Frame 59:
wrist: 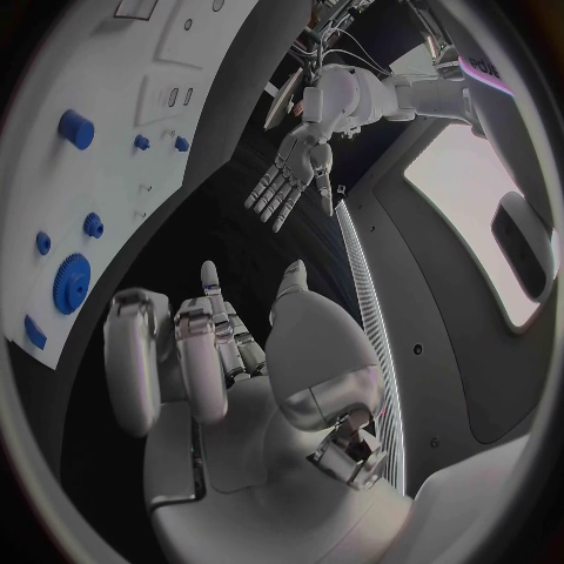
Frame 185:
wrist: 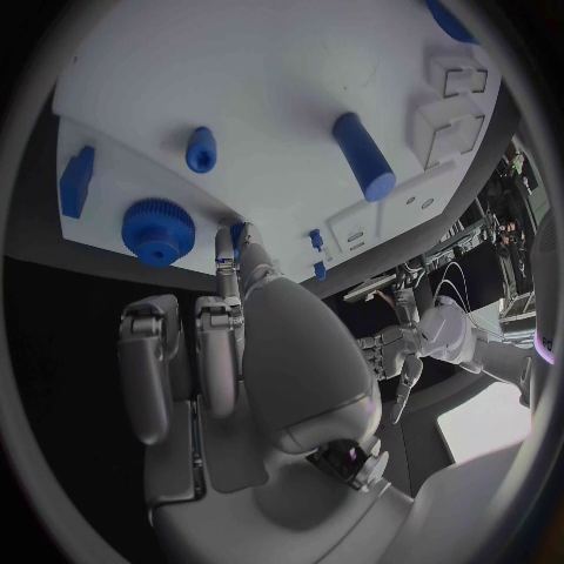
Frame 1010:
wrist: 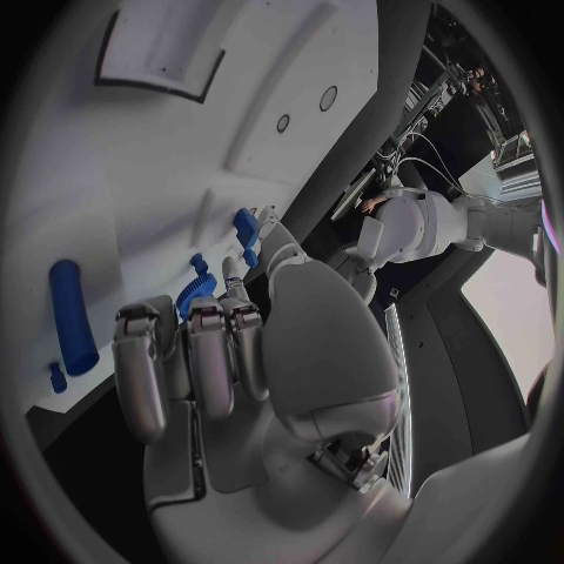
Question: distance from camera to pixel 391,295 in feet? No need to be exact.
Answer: It's 8 ft away.

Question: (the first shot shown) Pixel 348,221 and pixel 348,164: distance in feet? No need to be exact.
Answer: My estimate is 3 ft.

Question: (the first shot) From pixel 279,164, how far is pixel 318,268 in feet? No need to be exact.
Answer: roughly 4 ft

